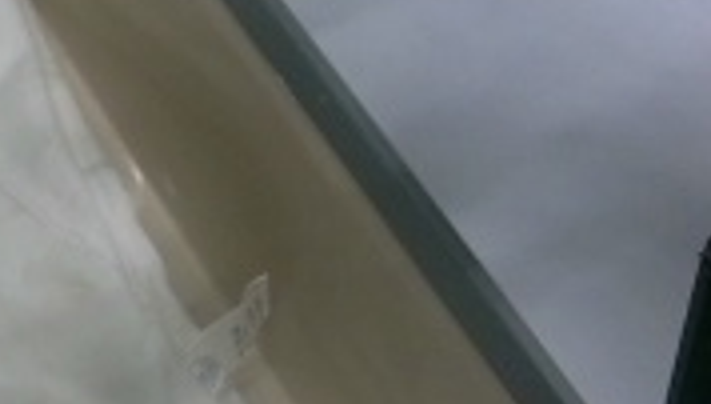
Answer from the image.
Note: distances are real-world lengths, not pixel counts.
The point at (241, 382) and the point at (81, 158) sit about 7.8 centimeters from each other.
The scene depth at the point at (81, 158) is 20.9 centimeters.
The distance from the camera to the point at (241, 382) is 24.0 centimeters.
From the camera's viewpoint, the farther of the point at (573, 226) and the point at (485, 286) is the point at (573, 226).
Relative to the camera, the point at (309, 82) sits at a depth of 19.4 centimeters.
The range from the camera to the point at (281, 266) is 22.7 centimeters.
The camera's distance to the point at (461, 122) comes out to 32.6 centimeters.
